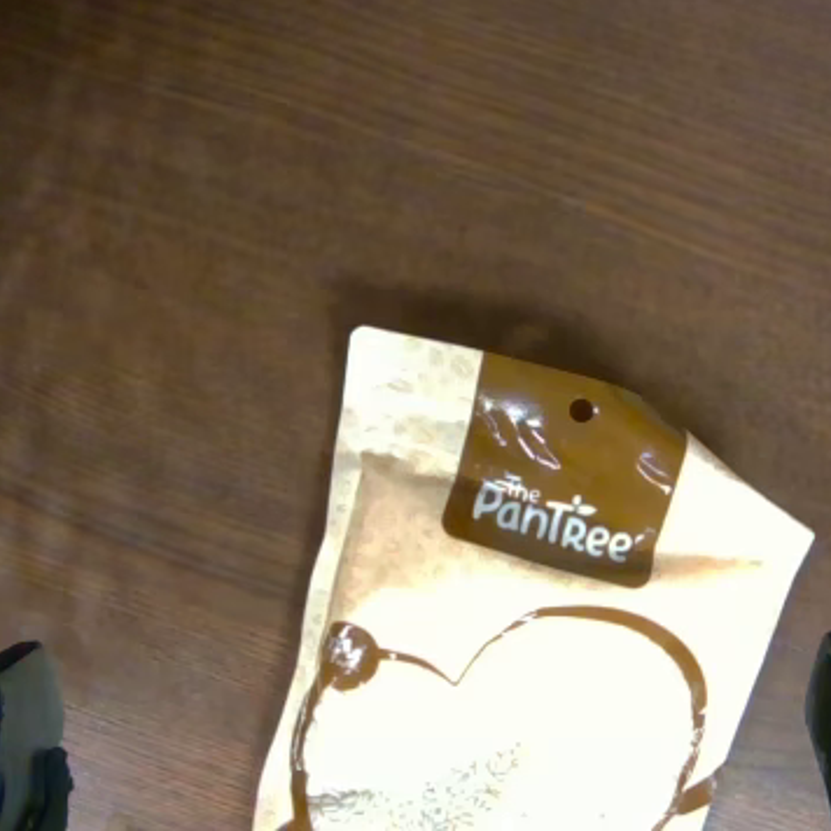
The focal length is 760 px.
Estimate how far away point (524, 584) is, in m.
0.248
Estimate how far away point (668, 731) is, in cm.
24.8
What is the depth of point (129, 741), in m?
0.273
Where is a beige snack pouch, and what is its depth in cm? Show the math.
Pixel: (559, 563)
Edge pixels: (314, 579), (757, 670)
Span in the image = sqrt((757 - 314)^2 + (670 - 579)^2) = 452 px
Actual span: about 15.0 cm
Distance from the camera = focal length * actual span / span in the image = 760 * 15.0 / 452 = 25.2 cm
